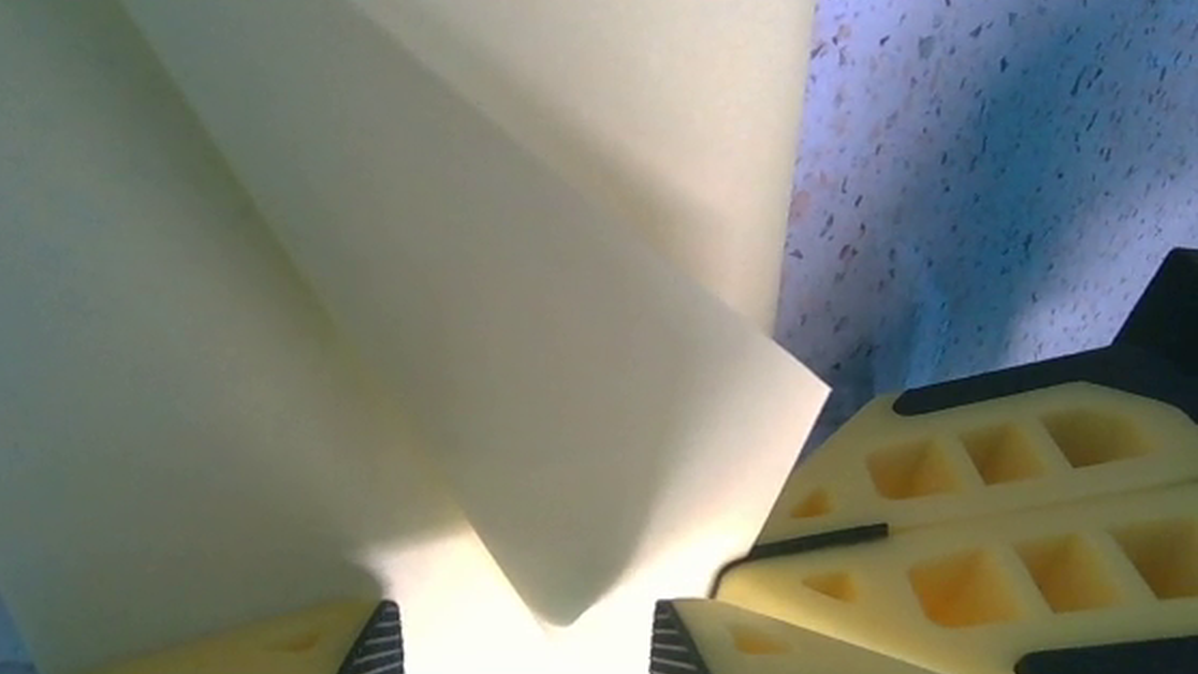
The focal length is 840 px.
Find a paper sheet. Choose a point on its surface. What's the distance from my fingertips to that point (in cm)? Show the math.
Where the fingertips would meet: pixel (522, 634), depth ≈ 9.3 cm
Paper sheet: pixel (179, 462), depth ≈ 7.1 cm
Ahead = object depth - fingertip depth = 7.1 - 9.3 = -2.2 cm
Right of the fingertips ≈ -3.0 cm
Down from the fingertips ≈ -2.3 cm
Straight-line distance = sqrt(ahead^2 + right^2 + down^2) = sqrt((-2.2)^2 + (-3.0)^2 + (-2.3)^2) = 4.4 cm
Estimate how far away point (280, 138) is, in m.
0.068
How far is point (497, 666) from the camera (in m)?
0.108
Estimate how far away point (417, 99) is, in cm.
7.4
